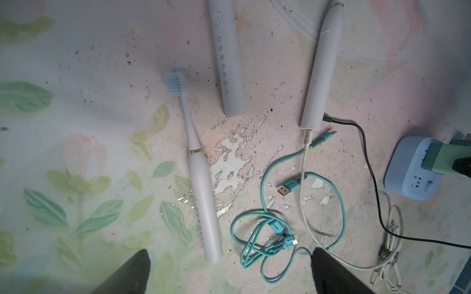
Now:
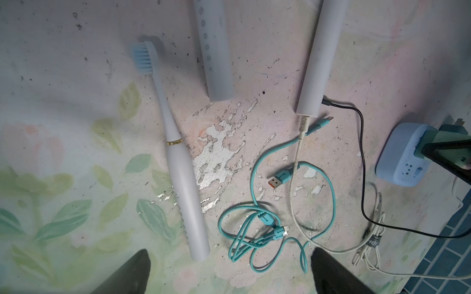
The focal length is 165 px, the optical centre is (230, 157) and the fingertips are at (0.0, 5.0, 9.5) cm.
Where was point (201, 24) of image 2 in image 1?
[220, 57]
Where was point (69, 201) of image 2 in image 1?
[106, 200]
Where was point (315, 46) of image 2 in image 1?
[314, 70]
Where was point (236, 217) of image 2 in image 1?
[248, 224]
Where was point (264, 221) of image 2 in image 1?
[274, 229]
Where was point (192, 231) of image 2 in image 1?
[208, 234]
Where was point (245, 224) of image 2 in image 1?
[255, 231]
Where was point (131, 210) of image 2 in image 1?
[155, 211]
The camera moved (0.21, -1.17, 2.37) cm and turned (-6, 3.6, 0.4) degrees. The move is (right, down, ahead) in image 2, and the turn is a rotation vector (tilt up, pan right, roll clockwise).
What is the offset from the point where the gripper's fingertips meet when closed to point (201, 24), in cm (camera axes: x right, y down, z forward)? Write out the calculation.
In image 1: (220, 57)
Lens distortion: small
Without the rotation = (220, 57) rotated by (6, -3.6, -0.4) degrees = (208, 31)
Parallax in x = 208 - 201 = 7 px, too small to triangulate
Estimated depth ≈ 13.0 cm
Right of the camera ≈ -2.3 cm
Down from the camera ≈ -9.9 cm
Offset = (right, down, depth) - fingertips = (-2.3, -9.9, 13.0) - (0.0, 5.0, 9.5) = (-2.3, -14.9, 3.5) cm
Between the fingers? no
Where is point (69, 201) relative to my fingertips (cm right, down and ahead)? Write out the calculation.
In image 1: (106, 200)
Lens distortion: small
Without the rotation = (106, 200) rotated by (6, -3.6, -0.4) degrees = (92, 185)
Parallax in x = 92 - 69 = 23 px
Pixels from centre = 92 - 230 = -138 px
Depth = (focal length × move right - pixels from centre × move ahead) / parallax = (165 × 0.21 - (-138) × 2.37) / 23 = (34.65 - (-327.06)) / 23 = 361.71 / 23 = 15.7 cm
Right of the camera ≈ -15.4 cm
Down from the camera ≈ 3.9 cm
Offset = (right, down, depth) - fingertips = (-15.4, 3.9, 15.7) - (0.0, 5.0, 9.5) = (-15.4, -1.1, 6.2) cm
Between the fingers? no
